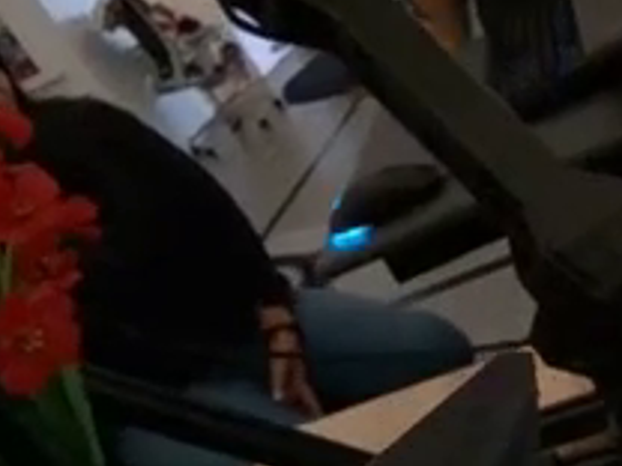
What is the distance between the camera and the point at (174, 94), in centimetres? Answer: 532.0 cm, roughly.
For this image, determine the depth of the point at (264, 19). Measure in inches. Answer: That's 22.1 in.
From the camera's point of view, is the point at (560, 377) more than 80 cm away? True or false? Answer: False
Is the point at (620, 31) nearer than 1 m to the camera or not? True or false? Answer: True
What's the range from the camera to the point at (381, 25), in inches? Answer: Its depth is about 21.4 in.
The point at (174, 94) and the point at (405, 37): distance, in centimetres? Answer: Best guess: 486.8 cm.
